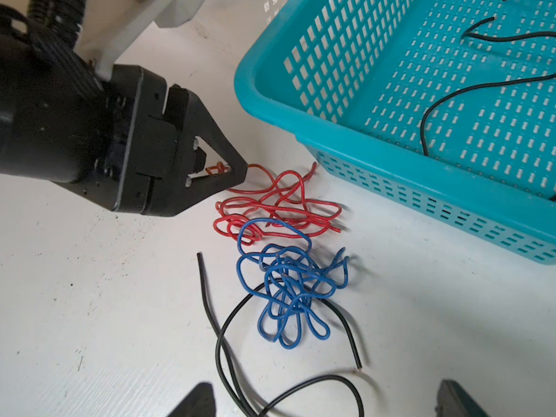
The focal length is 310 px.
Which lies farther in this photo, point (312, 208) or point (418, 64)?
point (418, 64)

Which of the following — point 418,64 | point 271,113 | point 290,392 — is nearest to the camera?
point 271,113

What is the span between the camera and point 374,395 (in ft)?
0.625

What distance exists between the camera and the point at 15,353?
28.7 cm

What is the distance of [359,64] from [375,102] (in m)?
0.036

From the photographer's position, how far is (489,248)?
20.8cm

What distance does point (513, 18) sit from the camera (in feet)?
0.959

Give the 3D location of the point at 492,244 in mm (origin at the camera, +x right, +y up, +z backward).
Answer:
(160, -25, -209)

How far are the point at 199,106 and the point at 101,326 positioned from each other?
194mm

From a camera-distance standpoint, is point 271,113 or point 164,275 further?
point 164,275

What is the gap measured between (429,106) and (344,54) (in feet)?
0.297

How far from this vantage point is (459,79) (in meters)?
0.279

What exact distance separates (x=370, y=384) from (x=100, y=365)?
0.210 metres

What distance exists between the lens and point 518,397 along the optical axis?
0.166 meters

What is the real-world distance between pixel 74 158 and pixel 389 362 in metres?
0.215

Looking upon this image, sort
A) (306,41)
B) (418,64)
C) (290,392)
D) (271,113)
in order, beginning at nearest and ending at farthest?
(271,113) → (290,392) → (306,41) → (418,64)

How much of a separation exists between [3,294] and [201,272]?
19.3cm

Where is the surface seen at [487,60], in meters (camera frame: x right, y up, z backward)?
(0.202, 0.133, -0.278)

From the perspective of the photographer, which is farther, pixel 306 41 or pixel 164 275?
pixel 164 275

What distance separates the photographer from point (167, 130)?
0.609 ft

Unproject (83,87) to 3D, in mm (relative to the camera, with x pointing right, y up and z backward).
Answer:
(-93, 54, -169)

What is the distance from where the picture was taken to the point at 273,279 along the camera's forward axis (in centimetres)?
24.2

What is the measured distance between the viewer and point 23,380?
0.273 m
